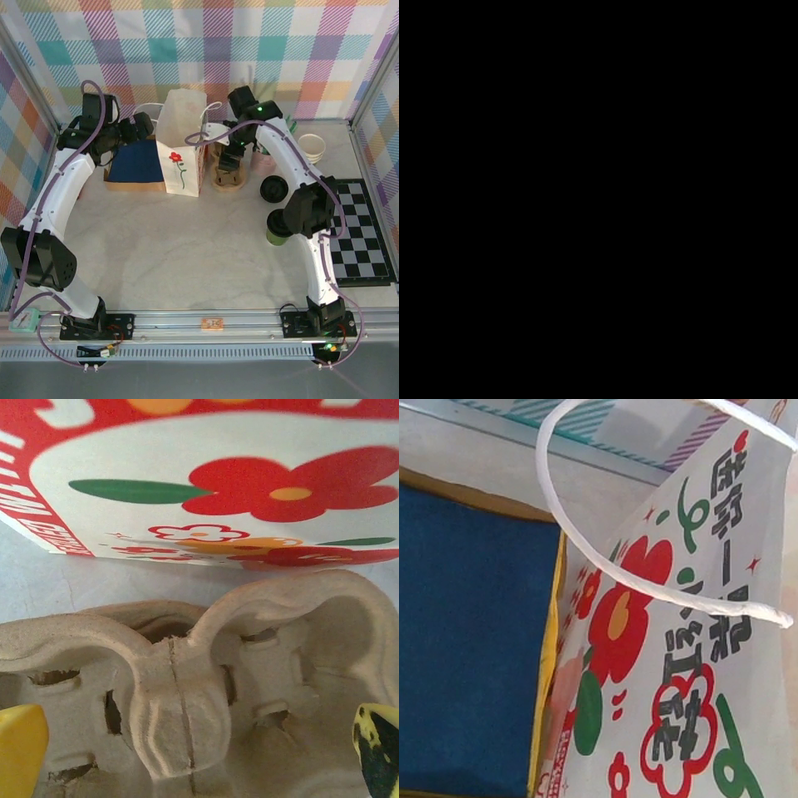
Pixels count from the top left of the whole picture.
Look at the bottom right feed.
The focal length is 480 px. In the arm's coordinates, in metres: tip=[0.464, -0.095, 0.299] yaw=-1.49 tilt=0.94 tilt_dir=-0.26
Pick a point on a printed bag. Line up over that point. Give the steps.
Printed bag: pixel (679, 690)
Spot straight below the gripper: (418, 780)
Offset right in the image ~ 0.074 m
Offset up in the image ~ 0.030 m
Image right, in the arm's axes = (cos(yaw), sin(yaw)) = (cos(-1.49), sin(-1.49)) = (0.081, -0.997)
Image up, in the arm's axes = (-sin(yaw), cos(yaw)) = (0.997, 0.081)
Move = offset right * image right + offset up * image up = 0.074 * (0.081, -0.997) + 0.030 * (0.997, 0.081) = (0.036, -0.071) m
New position = tip + move = (0.464, -0.095) + (0.036, -0.071) = (0.500, -0.166) m
Distance to move = sqrt(0.036**2 + (-0.071)**2) = 0.080 m
Lined up before moving (within 0.02 m)? 0.080 >= 0.02, so no
